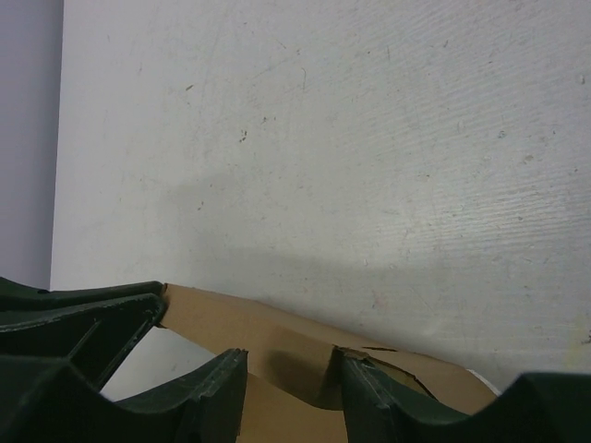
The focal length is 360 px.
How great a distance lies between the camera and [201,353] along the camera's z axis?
31.6 cm

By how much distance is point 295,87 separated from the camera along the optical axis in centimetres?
27.4

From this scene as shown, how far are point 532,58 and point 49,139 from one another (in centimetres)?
73.8

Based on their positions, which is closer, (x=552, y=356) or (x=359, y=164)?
(x=552, y=356)

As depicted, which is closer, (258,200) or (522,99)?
(522,99)

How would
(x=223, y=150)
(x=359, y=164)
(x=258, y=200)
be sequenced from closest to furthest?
(x=359, y=164), (x=258, y=200), (x=223, y=150)

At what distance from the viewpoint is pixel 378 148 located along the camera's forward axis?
0.22 metres

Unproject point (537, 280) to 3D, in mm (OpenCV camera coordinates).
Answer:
(111, 27, 164)

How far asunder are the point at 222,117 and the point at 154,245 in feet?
0.51

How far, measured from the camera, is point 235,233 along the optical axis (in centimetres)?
30.2

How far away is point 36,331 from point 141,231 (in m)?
0.22

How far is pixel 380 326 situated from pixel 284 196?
11.5 centimetres

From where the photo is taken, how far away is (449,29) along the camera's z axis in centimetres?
20.1

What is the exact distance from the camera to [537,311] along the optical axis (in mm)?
162

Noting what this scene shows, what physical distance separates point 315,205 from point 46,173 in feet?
1.98

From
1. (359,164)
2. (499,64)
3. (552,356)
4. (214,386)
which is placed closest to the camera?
(214,386)

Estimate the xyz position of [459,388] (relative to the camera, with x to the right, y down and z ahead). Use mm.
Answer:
(70, 71, 153)

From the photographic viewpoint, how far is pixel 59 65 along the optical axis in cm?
68.4

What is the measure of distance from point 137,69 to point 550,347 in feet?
1.62

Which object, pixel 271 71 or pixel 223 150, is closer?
pixel 271 71

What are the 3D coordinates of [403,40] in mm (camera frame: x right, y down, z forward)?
(67, -110, 219)

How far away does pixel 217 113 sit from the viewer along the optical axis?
1.100 feet

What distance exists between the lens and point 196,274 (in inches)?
13.09
